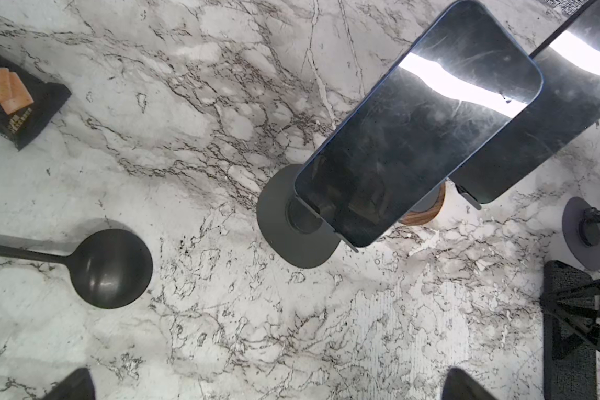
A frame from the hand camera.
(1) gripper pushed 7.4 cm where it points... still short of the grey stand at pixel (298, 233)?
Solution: yes
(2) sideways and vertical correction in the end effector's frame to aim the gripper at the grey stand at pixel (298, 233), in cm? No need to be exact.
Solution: 3 cm to the right, then 8 cm down
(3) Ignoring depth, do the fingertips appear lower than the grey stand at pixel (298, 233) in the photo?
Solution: yes
